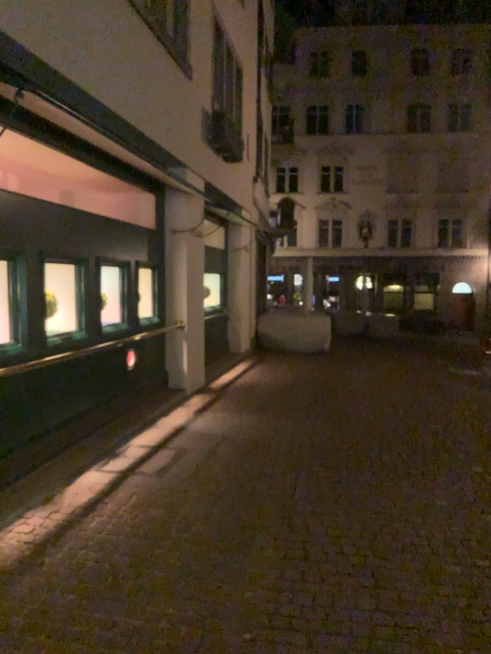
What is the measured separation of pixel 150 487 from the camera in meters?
4.08

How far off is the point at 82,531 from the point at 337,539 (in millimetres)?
1580

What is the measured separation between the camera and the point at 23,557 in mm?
3057

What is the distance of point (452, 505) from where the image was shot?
3992mm

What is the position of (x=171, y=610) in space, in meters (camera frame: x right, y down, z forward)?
(-0.35, 1.40, 2.65)

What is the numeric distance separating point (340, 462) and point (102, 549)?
7.71ft

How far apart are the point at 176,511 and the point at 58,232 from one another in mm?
2507

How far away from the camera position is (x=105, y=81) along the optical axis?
15.2 ft

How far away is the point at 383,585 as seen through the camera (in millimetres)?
2924

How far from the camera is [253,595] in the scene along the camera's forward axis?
2.82 metres

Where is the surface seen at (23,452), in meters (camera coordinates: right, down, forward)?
(-1.68, 1.01, 4.18)

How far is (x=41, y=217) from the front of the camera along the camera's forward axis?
14.3 feet

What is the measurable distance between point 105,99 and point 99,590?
12.3 ft

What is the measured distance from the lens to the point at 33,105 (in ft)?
11.5

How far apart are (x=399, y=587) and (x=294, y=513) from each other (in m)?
1.00

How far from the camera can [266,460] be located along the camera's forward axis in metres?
4.82

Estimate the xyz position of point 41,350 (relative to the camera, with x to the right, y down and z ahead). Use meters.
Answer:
(-1.64, 0.24, 4.45)

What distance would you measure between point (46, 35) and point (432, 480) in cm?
444
